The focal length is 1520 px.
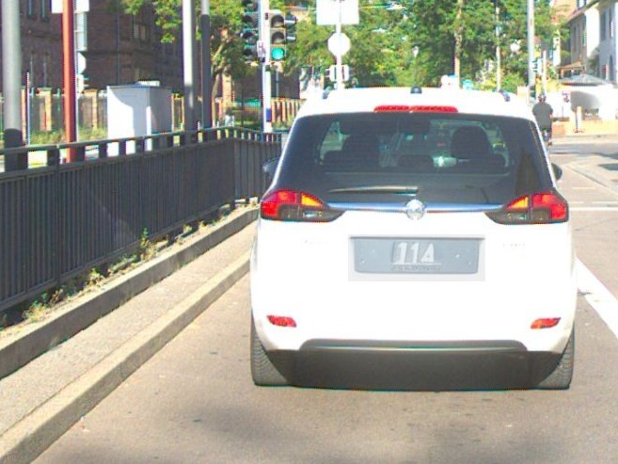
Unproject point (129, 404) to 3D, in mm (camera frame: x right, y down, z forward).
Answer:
(-926, 848, 8130)

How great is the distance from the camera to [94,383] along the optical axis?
8.12 meters

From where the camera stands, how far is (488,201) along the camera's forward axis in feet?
25.2

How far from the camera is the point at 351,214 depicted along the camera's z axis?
7.61m

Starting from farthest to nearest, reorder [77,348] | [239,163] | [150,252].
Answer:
[239,163], [150,252], [77,348]

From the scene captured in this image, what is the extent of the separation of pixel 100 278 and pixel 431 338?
382 cm

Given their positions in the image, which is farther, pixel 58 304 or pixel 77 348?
pixel 58 304

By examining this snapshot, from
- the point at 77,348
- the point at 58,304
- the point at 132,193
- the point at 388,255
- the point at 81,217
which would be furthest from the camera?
the point at 132,193

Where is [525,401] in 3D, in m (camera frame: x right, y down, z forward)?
(1.16, 0.87, 8.18)

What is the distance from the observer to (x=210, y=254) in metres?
14.7

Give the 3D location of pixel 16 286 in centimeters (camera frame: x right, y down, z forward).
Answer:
(-167, 29, 899)

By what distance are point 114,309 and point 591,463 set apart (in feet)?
15.8

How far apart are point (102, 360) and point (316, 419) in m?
1.65

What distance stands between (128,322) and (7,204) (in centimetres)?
177

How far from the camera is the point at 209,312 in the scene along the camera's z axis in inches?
458

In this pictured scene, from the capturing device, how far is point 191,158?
15062 millimetres

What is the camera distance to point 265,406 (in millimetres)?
8036

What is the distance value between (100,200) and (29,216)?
191cm

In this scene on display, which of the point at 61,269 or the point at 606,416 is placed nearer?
the point at 606,416

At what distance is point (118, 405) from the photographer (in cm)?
805

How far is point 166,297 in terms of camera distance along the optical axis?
1154cm

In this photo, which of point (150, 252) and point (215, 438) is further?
point (150, 252)

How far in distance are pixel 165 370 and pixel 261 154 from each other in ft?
40.1
